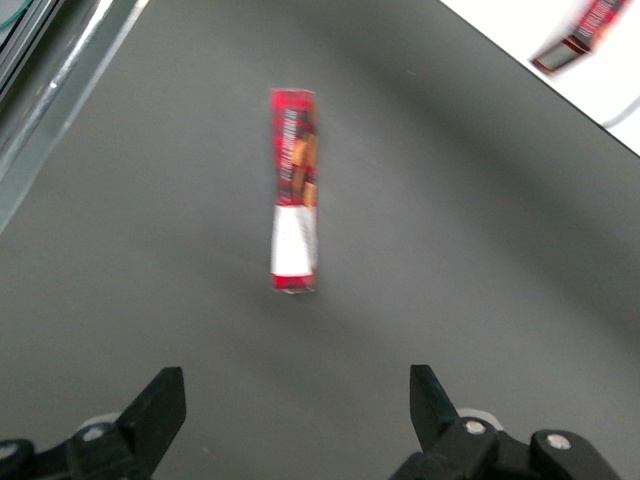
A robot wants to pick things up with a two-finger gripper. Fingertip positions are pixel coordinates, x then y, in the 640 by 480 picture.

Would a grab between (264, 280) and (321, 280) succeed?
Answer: No

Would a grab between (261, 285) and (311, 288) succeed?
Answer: No

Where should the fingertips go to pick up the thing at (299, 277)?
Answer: [[261, 194], [321, 208]]

